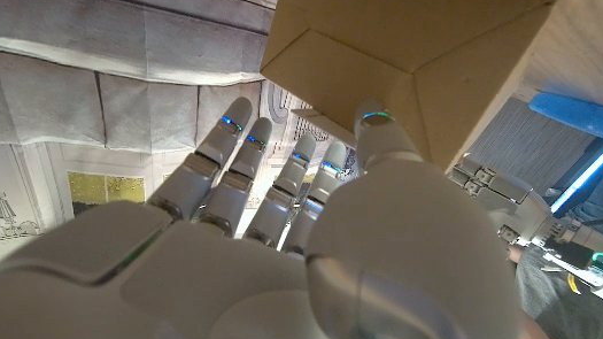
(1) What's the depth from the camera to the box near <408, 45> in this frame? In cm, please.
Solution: 13.4 centimetres
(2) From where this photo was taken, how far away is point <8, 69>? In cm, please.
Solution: 42.8 centimetres
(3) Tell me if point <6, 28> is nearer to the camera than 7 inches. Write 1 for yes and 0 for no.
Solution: 0
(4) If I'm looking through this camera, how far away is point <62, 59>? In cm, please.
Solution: 45.6 centimetres
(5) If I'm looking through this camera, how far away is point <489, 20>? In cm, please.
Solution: 11.3 centimetres
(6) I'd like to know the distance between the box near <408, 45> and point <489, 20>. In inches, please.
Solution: 1.3 inches
